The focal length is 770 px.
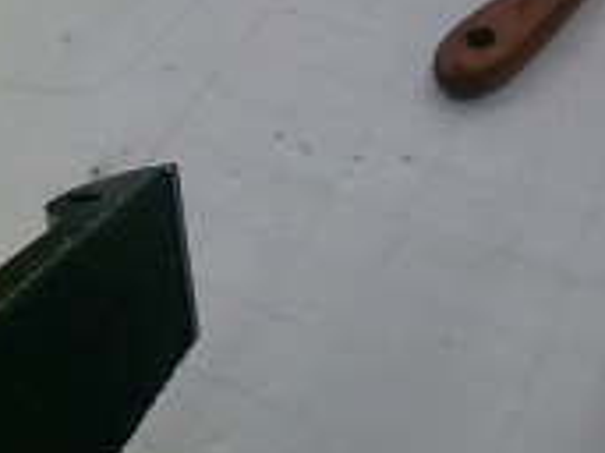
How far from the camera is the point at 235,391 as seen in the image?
19.8 cm

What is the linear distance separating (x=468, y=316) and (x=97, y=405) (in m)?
0.13

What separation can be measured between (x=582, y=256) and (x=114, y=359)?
0.15m

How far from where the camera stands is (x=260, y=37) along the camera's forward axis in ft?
0.85

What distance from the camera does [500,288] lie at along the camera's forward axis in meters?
0.20

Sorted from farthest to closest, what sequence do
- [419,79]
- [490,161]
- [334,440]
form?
1. [419,79]
2. [490,161]
3. [334,440]

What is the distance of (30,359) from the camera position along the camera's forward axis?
7.3 centimetres

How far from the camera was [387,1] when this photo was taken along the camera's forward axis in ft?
0.85

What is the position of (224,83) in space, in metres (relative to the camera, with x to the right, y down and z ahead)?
(-0.024, -0.046, 0.251)

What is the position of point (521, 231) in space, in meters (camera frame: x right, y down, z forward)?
(0.060, 0.002, 0.205)

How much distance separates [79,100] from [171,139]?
0.04m

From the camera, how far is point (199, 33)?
0.26 metres

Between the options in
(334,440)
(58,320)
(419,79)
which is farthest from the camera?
(419,79)

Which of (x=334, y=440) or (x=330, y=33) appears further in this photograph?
(x=330, y=33)

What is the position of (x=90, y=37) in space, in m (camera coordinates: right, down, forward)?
(-0.068, -0.063, 0.271)

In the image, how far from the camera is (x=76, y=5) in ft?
0.92

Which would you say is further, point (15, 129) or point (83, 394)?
point (15, 129)

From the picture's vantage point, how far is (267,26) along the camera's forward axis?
0.859 ft

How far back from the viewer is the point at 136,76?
258 mm

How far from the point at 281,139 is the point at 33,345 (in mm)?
167

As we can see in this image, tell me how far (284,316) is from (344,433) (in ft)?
0.11

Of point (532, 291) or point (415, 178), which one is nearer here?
point (532, 291)
